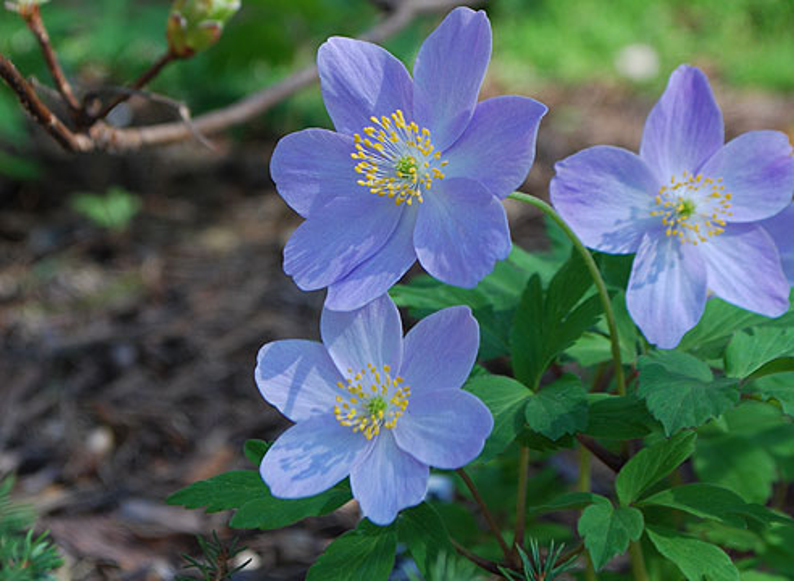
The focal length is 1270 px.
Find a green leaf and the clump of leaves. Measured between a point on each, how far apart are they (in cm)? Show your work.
Green leaf: pixel (255, 501), depth ≈ 17.2 cm
Clump of leaves: pixel (108, 208), depth ≈ 36.2 cm
Difference in the image plane ≈ 8.1 cm
Depth difference = 36.2 - 17.2 = 19.0 cm
Total distance = sqrt(difference in the image plane^2 + depth difference^2) = sqrt(8.1^2 + 19.0^2) = 20.7 cm
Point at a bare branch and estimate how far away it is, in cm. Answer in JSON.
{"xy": [52, 58], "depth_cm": 19.2}
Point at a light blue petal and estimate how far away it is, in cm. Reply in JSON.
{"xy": [451, 75], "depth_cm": 17.2}
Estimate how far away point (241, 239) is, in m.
0.38
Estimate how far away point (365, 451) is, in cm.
16.9
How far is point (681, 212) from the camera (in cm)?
18.0
